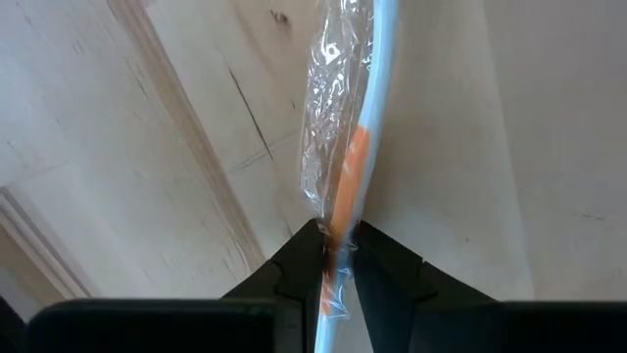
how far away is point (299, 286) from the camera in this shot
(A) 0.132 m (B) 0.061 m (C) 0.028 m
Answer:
B
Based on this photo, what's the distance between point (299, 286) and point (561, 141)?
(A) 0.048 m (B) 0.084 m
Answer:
B
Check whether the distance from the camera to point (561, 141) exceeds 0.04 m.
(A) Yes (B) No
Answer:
A
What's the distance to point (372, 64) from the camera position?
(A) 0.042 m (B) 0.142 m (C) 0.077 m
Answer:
C
